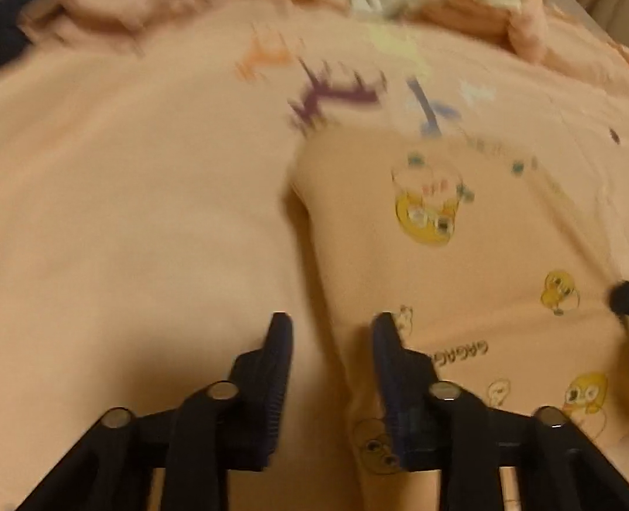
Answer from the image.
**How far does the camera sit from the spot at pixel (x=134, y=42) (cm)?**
28 cm

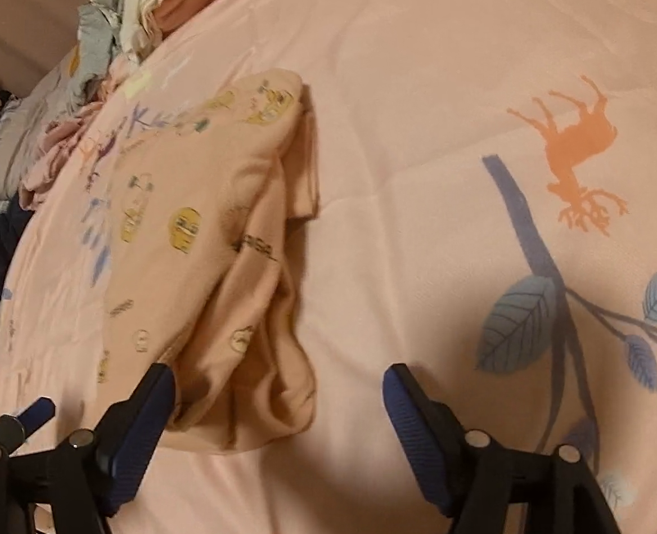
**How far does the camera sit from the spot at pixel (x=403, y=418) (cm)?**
9 cm

